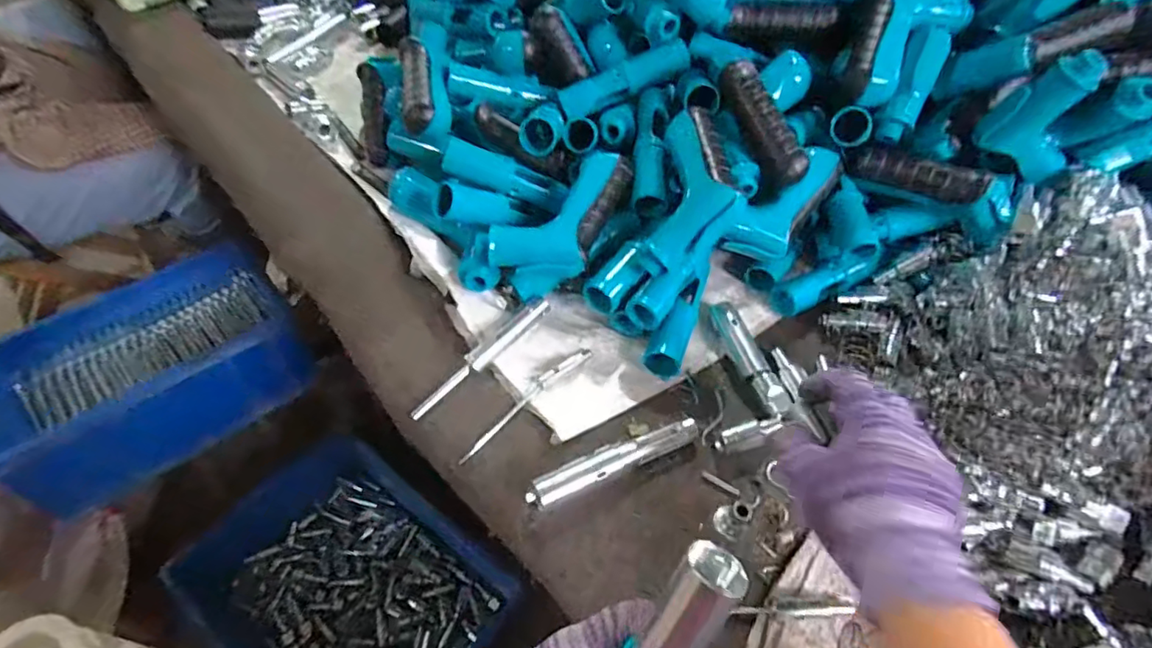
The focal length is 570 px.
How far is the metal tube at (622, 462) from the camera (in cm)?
39.6
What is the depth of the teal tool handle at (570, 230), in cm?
46.3
